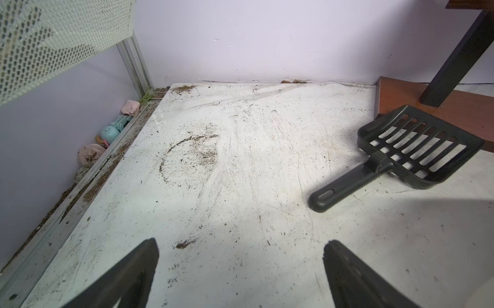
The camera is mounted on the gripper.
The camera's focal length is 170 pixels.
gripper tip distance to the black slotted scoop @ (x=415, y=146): 28.9 cm
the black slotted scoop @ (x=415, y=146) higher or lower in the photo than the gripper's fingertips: higher
